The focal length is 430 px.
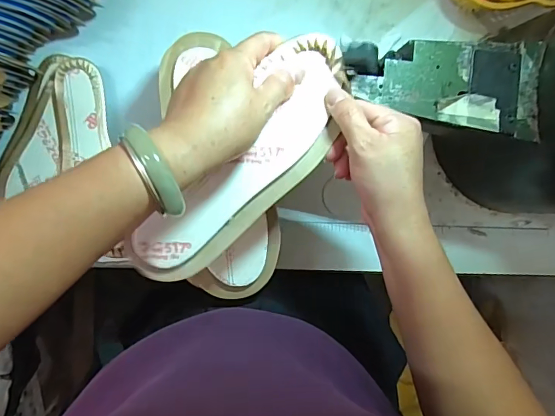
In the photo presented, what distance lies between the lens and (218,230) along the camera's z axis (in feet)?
1.150

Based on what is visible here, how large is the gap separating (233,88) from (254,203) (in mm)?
97

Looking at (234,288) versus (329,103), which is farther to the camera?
(234,288)

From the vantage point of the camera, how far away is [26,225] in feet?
0.788

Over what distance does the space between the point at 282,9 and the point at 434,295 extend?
15.73 inches

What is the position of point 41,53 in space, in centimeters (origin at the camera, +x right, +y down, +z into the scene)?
(-28.0, -18.4, 50.6)

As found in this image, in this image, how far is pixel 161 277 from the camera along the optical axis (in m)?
0.355

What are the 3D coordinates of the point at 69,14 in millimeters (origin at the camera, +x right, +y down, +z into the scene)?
(-239, -222, 489)

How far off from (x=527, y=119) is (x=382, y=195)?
0.167 meters

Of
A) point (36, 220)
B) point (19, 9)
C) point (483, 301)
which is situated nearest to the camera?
point (36, 220)

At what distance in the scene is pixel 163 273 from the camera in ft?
1.162

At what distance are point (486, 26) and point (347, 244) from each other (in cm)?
35.3

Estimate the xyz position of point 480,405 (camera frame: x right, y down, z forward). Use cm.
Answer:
(14.8, 14.4, 31.0)

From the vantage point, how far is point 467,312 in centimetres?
32.8

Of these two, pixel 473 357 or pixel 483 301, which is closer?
pixel 473 357

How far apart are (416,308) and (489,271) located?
0.302 m

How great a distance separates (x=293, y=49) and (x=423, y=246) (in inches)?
7.50

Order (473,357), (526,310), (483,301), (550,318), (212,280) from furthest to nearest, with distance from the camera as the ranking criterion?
(483,301) > (526,310) > (550,318) > (212,280) > (473,357)

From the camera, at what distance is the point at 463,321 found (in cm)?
32.4

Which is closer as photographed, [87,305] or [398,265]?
[398,265]

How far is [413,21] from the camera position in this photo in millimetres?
552

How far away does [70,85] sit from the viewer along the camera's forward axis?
496 millimetres

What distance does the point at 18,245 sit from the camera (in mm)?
236
